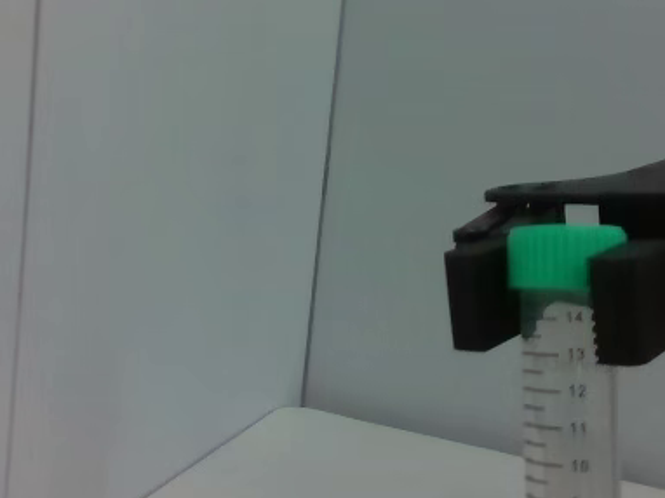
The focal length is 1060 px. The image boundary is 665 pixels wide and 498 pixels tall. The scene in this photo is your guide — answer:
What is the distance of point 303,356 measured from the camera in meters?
0.905

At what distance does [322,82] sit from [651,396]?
1.154 ft

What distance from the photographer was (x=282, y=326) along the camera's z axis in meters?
0.850

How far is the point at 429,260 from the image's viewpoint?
0.865 m

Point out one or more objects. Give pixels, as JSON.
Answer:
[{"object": "green cap", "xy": [564, 260]}, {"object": "graduated tube", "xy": [568, 488]}]

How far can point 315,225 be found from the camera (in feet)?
2.891

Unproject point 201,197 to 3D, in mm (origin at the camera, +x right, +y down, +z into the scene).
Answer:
(-85, -33, 682)

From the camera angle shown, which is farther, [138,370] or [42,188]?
[138,370]

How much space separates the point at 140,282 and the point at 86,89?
133mm

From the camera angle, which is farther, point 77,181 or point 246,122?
point 246,122

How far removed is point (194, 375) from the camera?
28.06 inches

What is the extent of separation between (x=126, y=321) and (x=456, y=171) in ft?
1.091

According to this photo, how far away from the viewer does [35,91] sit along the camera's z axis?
1.658ft

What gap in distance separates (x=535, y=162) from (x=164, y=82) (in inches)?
13.06

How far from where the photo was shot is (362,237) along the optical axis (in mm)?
882

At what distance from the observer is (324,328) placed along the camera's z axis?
0.904 metres

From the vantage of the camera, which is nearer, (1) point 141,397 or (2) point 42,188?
(2) point 42,188

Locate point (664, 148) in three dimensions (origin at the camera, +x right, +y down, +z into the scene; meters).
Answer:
(0.245, -0.074, 0.790)
